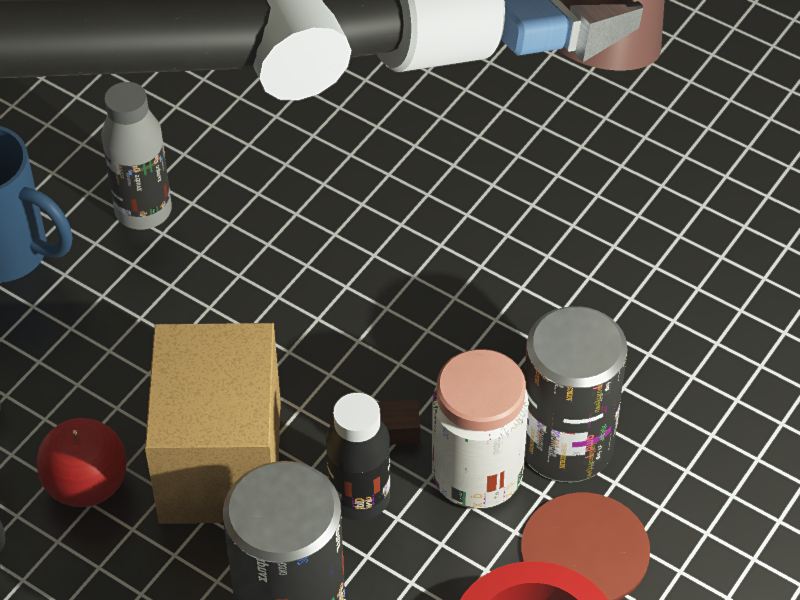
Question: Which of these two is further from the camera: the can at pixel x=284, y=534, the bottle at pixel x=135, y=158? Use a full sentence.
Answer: Looking at the can at pixel x=284, y=534 and the bottle at pixel x=135, y=158, the one further back is the bottle.

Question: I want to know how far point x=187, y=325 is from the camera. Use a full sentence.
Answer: Relative to the camera, point x=187, y=325 sits at a depth of 4.6 feet.

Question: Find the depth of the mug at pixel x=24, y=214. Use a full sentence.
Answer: Relative to the camera, the mug at pixel x=24, y=214 sits at a depth of 5.0 feet.

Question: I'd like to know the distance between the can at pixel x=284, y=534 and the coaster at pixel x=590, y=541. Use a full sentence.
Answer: The vector from the can at pixel x=284, y=534 to the coaster at pixel x=590, y=541 has a length of 0.8 feet.

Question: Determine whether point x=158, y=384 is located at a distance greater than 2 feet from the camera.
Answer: Yes

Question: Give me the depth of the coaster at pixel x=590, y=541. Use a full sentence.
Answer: From the lens, the coaster at pixel x=590, y=541 is about 4.6 feet away.

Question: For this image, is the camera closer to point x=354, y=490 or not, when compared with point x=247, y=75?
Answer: Yes

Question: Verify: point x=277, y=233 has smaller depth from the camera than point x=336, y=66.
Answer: No

